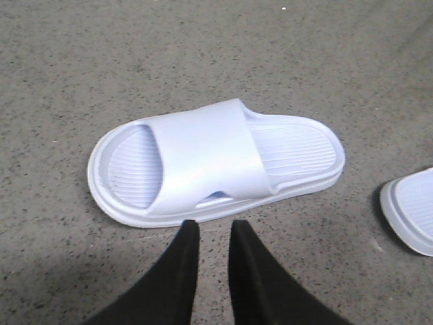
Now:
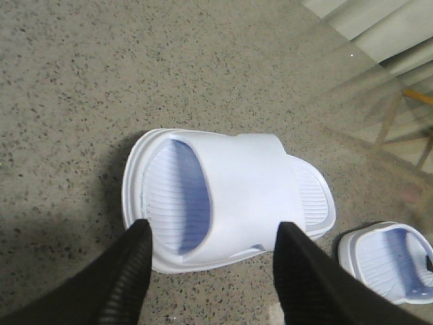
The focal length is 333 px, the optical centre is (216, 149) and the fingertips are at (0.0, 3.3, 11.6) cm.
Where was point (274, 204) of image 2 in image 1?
[226, 158]
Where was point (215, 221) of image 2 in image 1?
[165, 178]
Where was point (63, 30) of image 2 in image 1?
[55, 72]
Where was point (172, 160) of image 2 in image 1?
[143, 142]
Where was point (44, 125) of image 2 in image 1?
[42, 139]
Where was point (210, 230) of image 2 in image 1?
[162, 185]
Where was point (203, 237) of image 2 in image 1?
[158, 192]
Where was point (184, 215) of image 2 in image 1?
[156, 180]
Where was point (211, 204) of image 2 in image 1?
[164, 166]
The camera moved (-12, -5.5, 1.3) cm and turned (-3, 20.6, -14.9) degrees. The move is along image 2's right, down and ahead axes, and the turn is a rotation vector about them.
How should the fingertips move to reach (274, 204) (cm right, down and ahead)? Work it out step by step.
Match in image 1: (226, 158)
Lens distortion: small
Without the rotation = (226, 158) rotated by (3, -20.6, 14.9) degrees = (103, 127)
Parallax in x = 103 − 274 = -171 px
Pixels from centre = 103 − 216 = -113 px
Depth = (focal length × move right − pixels from centre × move ahead) / parallax = (333 × (-12) − (-113) × 1.3) / (-171) = (-3996 − (-146.9)) / (-171) = -3849.1 / (-171) = 22.5 cm
Right of the camera = (x − centre x) × depth / focal length = (274 − 216) × 22.5 / 333 = 3.9 cm
Down from the camera = (y − centre y) × depth / focal length = (204 − 149) × 22.5 / 333 = 3.7 cm
Offset = (right, down, depth) − fingertips = (3.9, 3.7, 22.5) − (0.0, 3.3, 11.6) = (3.9, 0.4, 10.9) cm
Between the fingers? no
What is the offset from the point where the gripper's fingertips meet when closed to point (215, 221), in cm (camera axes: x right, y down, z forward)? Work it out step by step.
Match in image 1: (165, 178)
Lens distortion: small
Without the rotation = (165, 178) rotated by (3, -20.6, 14.9) degrees = (26, 130)
Parallax in x = 26 − 215 = -189 px
Pixels from centre = 26 − 216 = -190 px
Depth = (focal length × move right − pixels from centre × move ahead) / parallax = (333 × (-12) − (-190) × 1.3) / (-189) = (-3996 − (-247)) / (-189) = -3749 / (-189) = 19.8 cm
Right of the camera = (x − centre x) × depth / focal length = (215 − 216) × 19.8 / 333 = -0.1 cm
Down from the camera = (y − centre y) × depth / focal length = (221 − 149) × 19.8 / 333 = 4.3 cm
Offset = (right, down, depth) − fingertips = (-0.1, 4.3, 19.8) − (0.0, 3.3, 11.6) = (-0.1, 1.0, 8.2) cm
Between the fingers? no
